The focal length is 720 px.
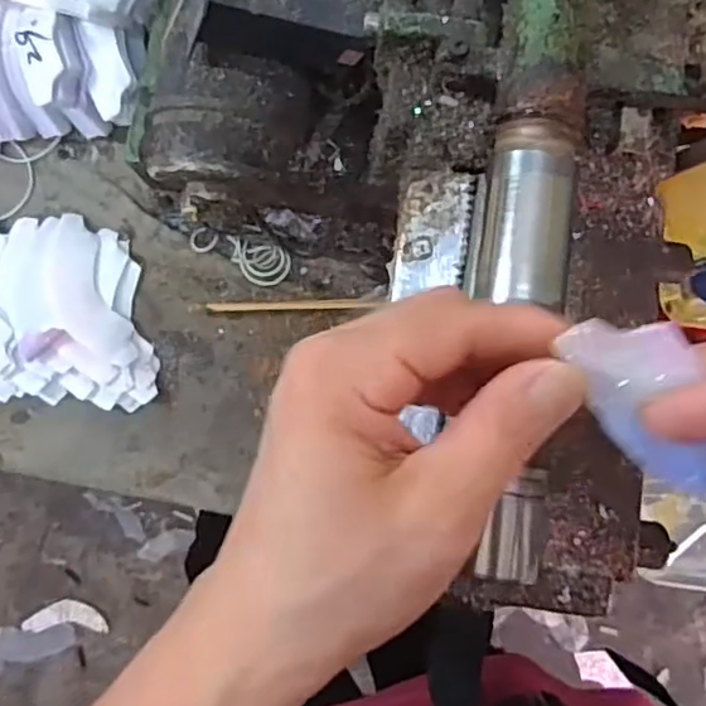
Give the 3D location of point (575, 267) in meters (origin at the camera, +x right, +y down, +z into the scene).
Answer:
(0.100, -0.041, 0.323)

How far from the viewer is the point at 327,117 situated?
0.460 meters

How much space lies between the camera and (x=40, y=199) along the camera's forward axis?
525 mm

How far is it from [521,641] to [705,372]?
1131mm

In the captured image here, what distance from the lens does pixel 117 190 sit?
20.74 inches

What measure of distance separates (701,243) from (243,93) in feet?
2.356

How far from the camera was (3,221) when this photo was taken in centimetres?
52.0

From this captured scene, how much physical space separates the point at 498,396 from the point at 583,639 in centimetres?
117.9

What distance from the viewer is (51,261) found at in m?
0.514

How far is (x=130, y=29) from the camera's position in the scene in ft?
1.510

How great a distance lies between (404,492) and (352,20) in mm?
244

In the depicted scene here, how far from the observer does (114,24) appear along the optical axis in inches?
17.62

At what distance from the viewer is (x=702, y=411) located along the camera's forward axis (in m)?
0.207

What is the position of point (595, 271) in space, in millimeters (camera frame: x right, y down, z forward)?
(110, -40, 325)

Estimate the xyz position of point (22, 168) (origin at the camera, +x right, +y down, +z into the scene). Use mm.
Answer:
(-251, -143, 524)

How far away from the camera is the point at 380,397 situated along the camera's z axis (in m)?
0.194

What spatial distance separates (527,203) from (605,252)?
6.1cm

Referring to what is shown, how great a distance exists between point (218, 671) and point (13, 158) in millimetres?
451

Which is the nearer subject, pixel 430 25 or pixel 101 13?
pixel 430 25

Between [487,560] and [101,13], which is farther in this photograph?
[101,13]
